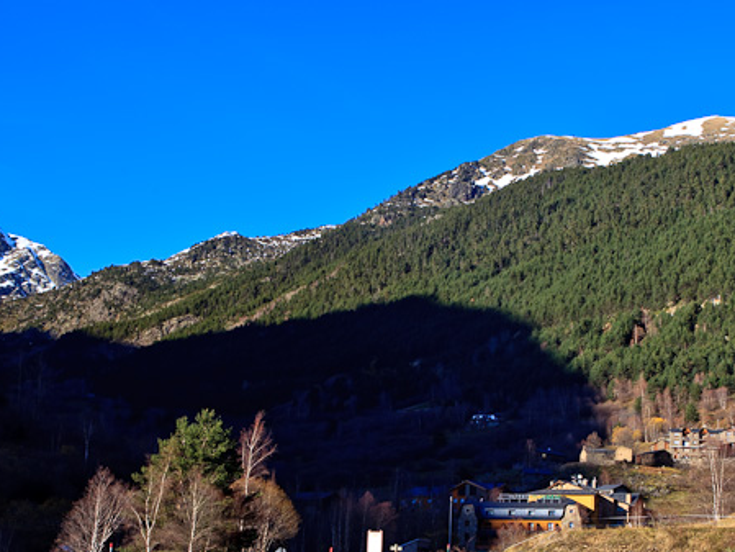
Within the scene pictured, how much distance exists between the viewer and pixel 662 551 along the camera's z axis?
4623 centimetres

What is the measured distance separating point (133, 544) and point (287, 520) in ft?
66.7

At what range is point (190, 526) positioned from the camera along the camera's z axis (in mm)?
53596

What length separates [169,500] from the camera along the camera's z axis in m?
57.9

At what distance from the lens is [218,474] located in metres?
59.0

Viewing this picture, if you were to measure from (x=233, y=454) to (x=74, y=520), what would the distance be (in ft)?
38.7

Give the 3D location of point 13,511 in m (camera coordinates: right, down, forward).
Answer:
(-30.60, 20.56, 78.27)

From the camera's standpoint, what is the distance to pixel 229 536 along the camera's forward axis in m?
58.4

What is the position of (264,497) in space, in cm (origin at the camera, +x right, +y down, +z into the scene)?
(-821, 1774, 7098)

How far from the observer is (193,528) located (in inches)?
2058

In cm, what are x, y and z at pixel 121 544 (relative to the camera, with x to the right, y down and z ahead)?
(-1811, 1992, 6606)

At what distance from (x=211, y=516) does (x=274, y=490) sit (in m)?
23.4

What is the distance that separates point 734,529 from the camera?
1850 inches

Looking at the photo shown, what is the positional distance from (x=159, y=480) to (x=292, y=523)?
21221 mm

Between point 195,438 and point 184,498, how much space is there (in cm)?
630

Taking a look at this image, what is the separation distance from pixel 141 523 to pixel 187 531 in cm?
372

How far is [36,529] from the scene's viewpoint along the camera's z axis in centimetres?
7421

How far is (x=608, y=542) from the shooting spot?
162 ft
